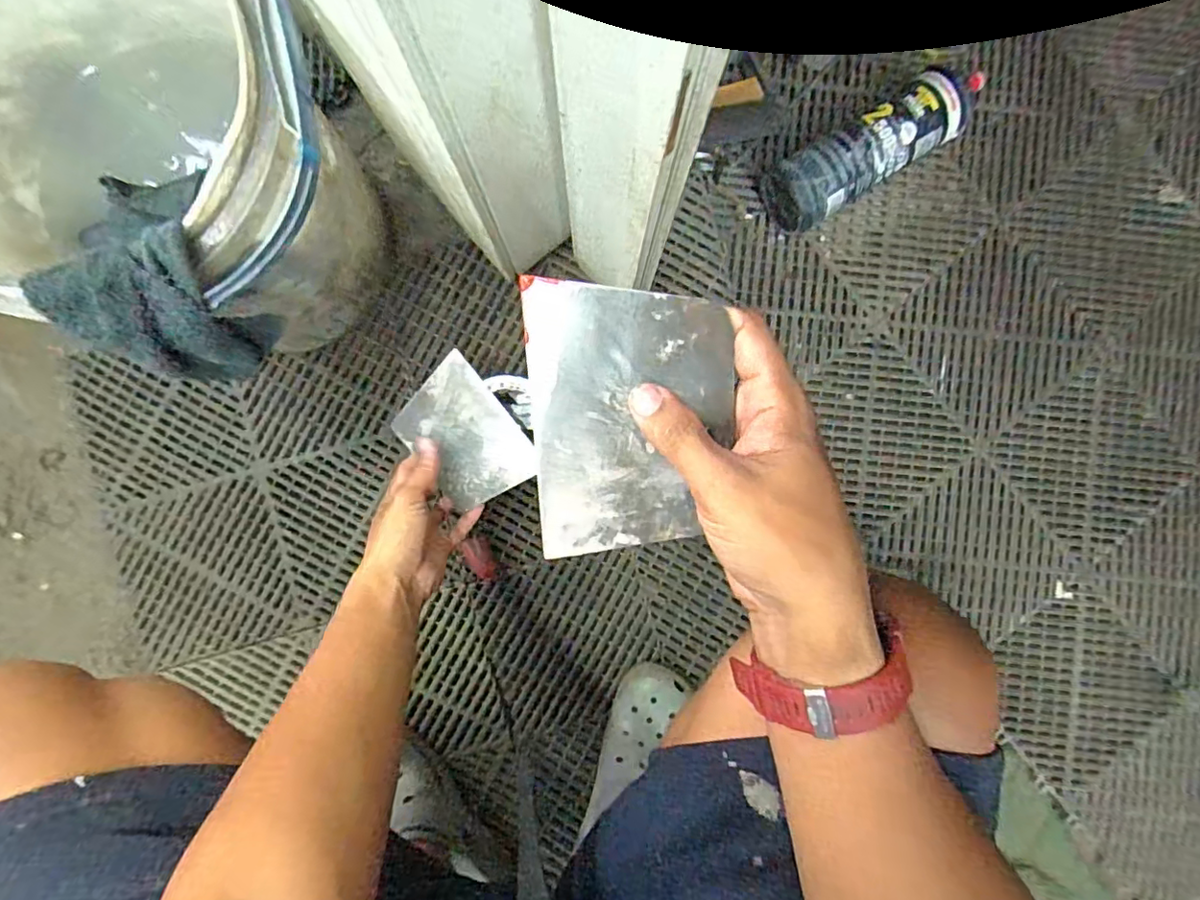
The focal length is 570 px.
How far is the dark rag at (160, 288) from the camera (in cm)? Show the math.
Opposite edges: (39, 314), (274, 316)
True span ≈ 16.5 cm
Span in the image = sqrt((274 - 39)^2 + (316 - 314)^2) = 235 px
Distance from the camera = focal length * true span / span in the image = 570 * 16.5 / 235 = 40.0 cm
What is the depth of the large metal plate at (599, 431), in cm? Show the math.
Opposite edges: (587, 282), (587, 554)
True span ≈ 13.5 cm
Span in the image = 554 - 282 = 272 px
Distance from the camera = focal length * true span / span in the image = 570 * 13.5 / 272 = 28.3 cm
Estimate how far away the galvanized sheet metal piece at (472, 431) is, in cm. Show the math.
Opposite edges: (441, 362), (533, 478)
True span ≈ 14.7 cm
Span in the image = sqrt((533 - 441)^2 + (478 - 362)^2) = 148 px
Distance from the camera = focal length * true span / span in the image = 570 * 14.7 / 148 = 56.6 cm
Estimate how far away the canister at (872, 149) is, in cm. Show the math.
Opposite edges: (767, 214), (984, 76)
True span ≈ 29.6 cm
Span in the image = sqrt((984 - 767)^2 + (214 - 76)^2) = 257 px
Distance from the camera = focal length * true span / span in the image = 570 * 29.6 / 257 = 65.6 cm
